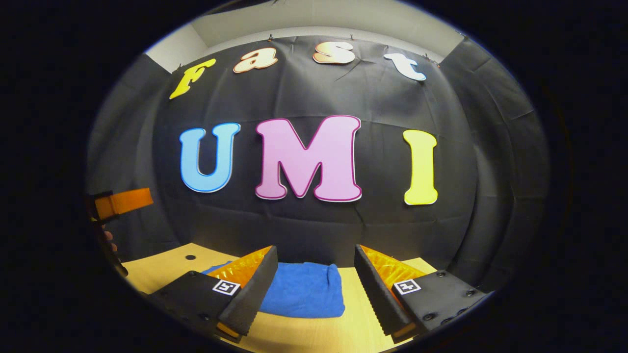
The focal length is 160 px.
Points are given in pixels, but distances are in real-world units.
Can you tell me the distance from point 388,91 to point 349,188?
18.69 inches

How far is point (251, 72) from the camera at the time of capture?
51.6cm

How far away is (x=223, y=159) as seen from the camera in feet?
1.619

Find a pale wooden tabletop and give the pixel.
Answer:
[304, 334]

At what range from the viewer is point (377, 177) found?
0.465 metres

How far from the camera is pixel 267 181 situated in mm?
491

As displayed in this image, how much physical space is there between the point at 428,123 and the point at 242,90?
781 mm

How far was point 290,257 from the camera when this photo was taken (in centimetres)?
52.1

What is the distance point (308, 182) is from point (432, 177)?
1.490 feet

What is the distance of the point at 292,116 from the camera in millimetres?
477

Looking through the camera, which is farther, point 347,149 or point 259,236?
point 259,236

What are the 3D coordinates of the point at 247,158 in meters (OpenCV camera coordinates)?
(-0.230, -0.086, 0.495)

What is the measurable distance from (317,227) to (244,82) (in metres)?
0.737

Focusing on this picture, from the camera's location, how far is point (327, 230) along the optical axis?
1.630 feet

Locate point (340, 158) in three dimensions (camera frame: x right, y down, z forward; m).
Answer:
(0.074, -0.074, 0.461)

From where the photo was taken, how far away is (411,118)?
47.3 centimetres
